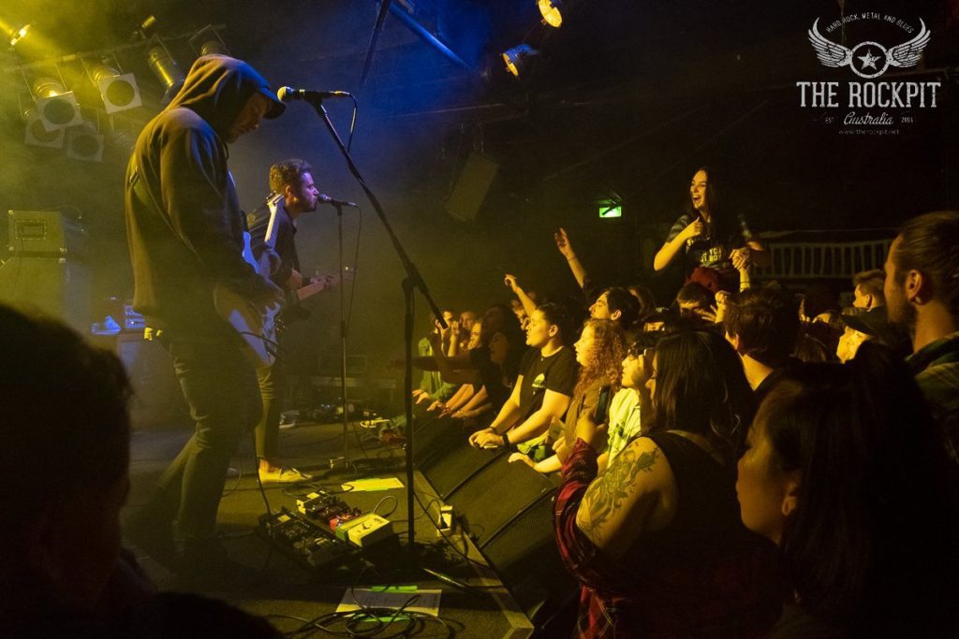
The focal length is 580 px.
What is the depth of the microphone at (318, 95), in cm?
258.6
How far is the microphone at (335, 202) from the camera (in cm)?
420.7
